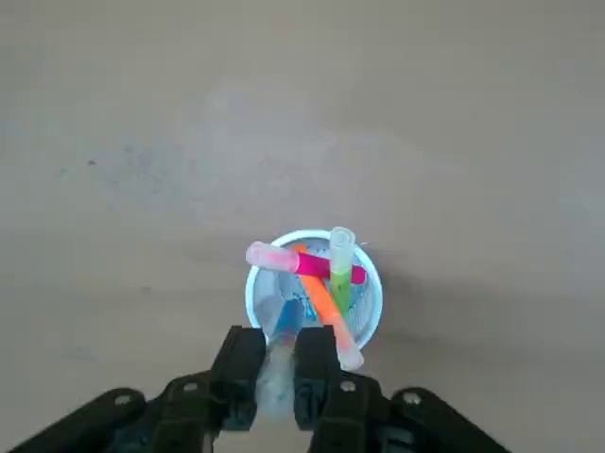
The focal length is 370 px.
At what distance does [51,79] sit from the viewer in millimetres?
358

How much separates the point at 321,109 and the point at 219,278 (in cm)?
18.3

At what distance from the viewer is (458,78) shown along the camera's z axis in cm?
31.9

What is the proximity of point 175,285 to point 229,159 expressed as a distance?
0.430 feet

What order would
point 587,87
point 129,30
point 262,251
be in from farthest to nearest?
point 129,30, point 587,87, point 262,251

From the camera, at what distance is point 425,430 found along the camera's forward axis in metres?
0.088

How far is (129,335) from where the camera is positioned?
35.4 cm

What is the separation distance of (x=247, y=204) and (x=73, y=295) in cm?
19.8

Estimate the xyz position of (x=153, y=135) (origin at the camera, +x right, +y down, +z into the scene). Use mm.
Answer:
(-145, -91, 348)

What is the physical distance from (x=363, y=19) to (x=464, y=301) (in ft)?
0.881

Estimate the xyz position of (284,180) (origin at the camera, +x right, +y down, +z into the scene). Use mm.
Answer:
(-20, -46, 337)

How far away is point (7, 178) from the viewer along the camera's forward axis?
36.5cm

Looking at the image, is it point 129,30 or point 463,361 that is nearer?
point 463,361

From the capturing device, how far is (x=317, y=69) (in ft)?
1.089

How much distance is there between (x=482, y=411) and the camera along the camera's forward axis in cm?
32.2

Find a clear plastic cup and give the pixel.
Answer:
(371, 299)

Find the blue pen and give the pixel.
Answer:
(281,327)

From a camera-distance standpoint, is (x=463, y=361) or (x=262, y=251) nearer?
(x=262, y=251)

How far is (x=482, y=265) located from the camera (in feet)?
1.050
